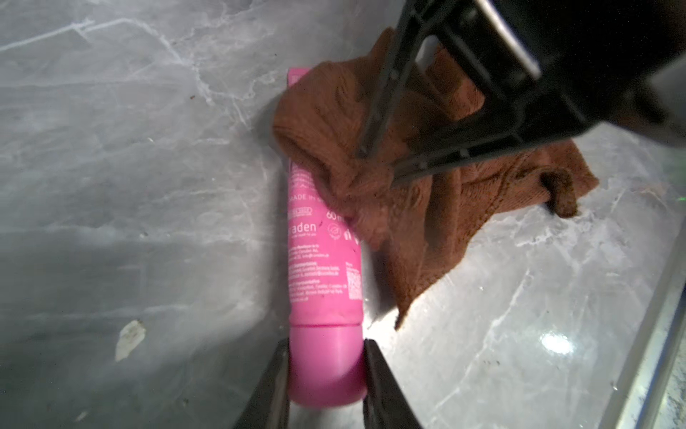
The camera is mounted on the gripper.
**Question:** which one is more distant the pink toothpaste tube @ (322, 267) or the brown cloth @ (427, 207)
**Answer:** brown cloth

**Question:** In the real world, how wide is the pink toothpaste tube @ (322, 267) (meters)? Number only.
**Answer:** 0.029

